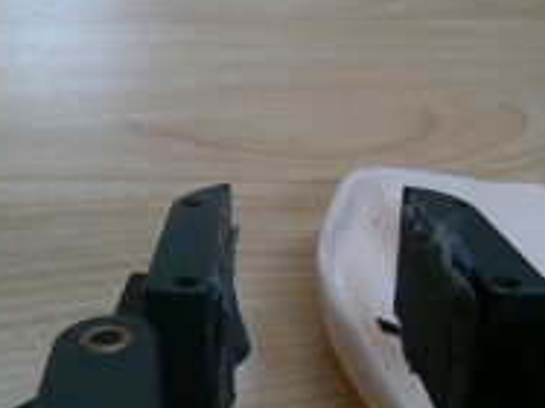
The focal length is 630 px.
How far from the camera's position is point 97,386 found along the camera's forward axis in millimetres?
63

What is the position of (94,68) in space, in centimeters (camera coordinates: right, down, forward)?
(-4.5, -3.4, 15.9)

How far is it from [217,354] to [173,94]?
0.326ft

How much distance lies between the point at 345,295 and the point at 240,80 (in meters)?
0.079

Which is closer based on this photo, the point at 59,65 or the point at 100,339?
the point at 100,339

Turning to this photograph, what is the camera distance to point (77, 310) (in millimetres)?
117

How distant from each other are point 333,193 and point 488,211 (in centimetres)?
4.6

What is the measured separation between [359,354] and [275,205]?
4.7cm

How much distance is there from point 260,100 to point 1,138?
0.070 meters

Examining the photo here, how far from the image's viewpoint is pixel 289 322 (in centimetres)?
13.3

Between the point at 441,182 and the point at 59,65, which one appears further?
the point at 441,182

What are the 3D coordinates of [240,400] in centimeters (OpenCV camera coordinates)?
(-0.6, 3.7, 11.8)

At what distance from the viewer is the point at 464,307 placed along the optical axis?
7.7cm

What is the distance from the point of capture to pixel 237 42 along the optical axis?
7.39 inches

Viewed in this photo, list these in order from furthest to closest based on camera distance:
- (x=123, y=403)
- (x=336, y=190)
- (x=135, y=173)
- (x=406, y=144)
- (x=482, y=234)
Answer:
(x=406, y=144), (x=336, y=190), (x=135, y=173), (x=482, y=234), (x=123, y=403)

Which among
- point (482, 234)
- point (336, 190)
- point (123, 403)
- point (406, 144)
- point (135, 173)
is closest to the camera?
point (123, 403)

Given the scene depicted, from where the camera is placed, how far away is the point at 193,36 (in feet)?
0.597

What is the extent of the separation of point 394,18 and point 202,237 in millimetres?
168

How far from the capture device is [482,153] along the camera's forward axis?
0.200m

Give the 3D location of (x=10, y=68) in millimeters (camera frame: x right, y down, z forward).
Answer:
(-62, -32, 149)

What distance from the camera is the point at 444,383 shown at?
0.270 feet

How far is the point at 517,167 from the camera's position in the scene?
0.201m

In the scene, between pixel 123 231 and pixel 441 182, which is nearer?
pixel 123 231
